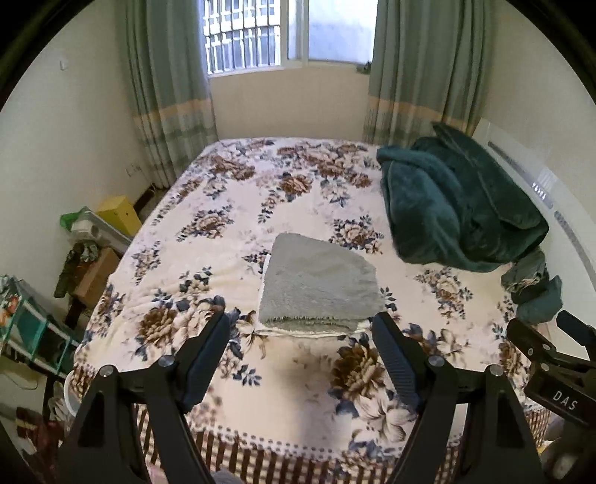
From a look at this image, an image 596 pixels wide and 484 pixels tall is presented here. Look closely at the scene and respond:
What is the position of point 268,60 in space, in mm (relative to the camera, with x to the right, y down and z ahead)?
(-263, -1537, 1320)

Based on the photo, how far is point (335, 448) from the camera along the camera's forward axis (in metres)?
0.35

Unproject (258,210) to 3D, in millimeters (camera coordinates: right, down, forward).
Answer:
(-163, -160, 843)

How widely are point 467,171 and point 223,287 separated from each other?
3.254 feet

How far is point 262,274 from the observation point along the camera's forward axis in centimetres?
64.9

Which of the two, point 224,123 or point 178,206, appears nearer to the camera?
point 178,206

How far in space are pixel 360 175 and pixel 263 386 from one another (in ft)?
3.07

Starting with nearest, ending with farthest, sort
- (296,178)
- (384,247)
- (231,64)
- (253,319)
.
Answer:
(253,319) → (384,247) → (296,178) → (231,64)

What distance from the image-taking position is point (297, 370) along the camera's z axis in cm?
47.1

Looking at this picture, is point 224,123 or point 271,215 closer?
point 271,215

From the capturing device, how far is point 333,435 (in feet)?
1.21

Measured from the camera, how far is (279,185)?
954 millimetres

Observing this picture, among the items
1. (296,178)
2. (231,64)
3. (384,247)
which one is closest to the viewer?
(384,247)

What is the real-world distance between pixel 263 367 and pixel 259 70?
5.837 feet

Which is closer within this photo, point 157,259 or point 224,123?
point 157,259

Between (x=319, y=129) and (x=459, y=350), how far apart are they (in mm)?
1615

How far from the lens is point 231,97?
4.663ft

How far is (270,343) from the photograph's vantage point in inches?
20.23

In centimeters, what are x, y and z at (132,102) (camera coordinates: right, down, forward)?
(-155.3, -139.3, 130.7)

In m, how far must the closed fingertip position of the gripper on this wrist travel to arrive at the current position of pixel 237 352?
0.44

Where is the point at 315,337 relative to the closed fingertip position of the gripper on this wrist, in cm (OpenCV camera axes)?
(3.5, 16.9, 39.6)

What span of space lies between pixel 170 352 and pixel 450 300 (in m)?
0.83

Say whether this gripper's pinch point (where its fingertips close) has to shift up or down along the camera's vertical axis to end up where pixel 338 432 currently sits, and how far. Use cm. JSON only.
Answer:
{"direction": "down", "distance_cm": 35.0}

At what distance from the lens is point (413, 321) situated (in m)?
0.56

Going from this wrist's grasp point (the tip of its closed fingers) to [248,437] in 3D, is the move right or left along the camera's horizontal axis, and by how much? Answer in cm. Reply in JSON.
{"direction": "left", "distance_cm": 11.3}

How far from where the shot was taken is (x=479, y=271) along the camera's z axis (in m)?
0.67

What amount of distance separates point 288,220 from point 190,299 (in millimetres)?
431
